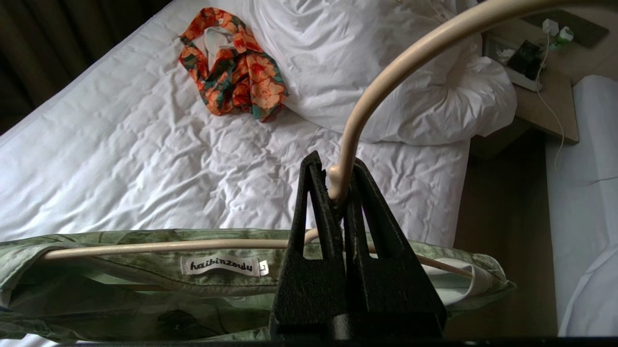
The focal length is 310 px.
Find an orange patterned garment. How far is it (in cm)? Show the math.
Position in the image: (239, 81)
Edge pixels: (199, 92), (259, 46)
Size in pixels = sqrt((259 - 199)^2 + (92 - 46)^2) = 76 px
Physical size ≈ 22.5 cm
Depth = focal length * physical size / size in pixels = 310 * 22.5 / 76 = 91.8 cm
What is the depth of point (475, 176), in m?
1.817
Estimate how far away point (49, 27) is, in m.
1.310
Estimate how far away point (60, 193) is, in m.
0.714
